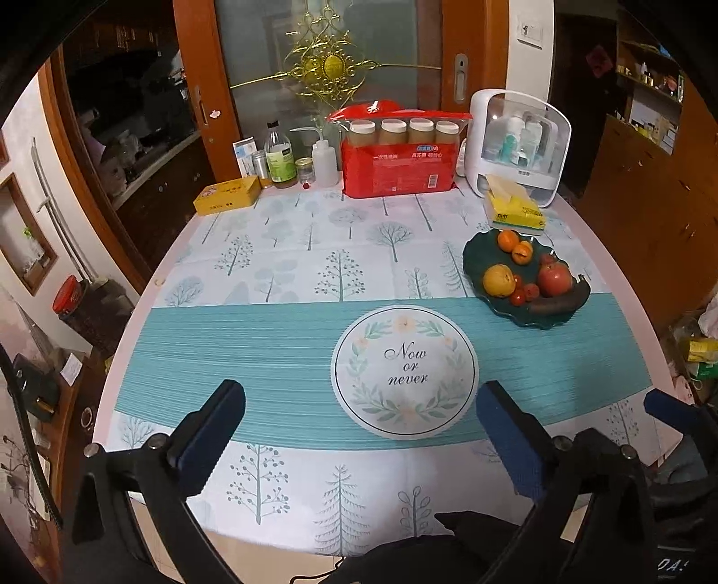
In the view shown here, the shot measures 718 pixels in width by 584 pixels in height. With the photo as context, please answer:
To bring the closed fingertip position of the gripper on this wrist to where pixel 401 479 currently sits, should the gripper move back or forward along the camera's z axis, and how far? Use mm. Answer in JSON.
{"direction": "forward", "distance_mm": 142}

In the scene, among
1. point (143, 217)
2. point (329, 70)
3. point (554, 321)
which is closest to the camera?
point (554, 321)

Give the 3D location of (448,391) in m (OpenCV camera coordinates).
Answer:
(0.121, 0.114, 0.339)

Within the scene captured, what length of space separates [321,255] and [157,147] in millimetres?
1700

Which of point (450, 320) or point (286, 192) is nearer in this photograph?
point (450, 320)

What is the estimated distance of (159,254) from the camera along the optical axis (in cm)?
130.3

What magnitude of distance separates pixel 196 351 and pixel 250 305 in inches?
4.91

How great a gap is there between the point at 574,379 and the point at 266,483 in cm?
46.3

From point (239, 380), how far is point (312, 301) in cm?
17.2

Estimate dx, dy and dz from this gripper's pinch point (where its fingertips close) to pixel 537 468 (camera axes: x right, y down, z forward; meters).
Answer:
(0.054, 0.014, -0.072)

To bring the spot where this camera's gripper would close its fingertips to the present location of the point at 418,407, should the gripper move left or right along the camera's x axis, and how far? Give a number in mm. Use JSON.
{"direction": "right", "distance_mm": 78}

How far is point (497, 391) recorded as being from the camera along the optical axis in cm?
9.6

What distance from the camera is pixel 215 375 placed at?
1.210 ft

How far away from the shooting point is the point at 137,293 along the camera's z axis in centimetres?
113.4

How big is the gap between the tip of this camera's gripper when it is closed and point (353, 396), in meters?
0.23

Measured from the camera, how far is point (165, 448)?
0.06 meters

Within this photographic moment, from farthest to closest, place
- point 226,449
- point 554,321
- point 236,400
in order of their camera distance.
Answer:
point 554,321 > point 226,449 > point 236,400

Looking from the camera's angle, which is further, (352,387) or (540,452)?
(352,387)

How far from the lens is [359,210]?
61.3 cm

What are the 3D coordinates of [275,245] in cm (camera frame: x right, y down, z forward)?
(-17.1, -12.5, 55.1)

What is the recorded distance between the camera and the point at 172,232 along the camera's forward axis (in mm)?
1419

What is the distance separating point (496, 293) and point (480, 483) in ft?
0.93

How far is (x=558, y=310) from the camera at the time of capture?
0.36m

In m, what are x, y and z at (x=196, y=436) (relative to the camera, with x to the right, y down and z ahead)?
(-0.053, 0.043, 0.072)

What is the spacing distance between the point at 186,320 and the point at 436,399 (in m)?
0.44

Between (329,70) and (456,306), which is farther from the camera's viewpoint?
(329,70)

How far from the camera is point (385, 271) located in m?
0.48
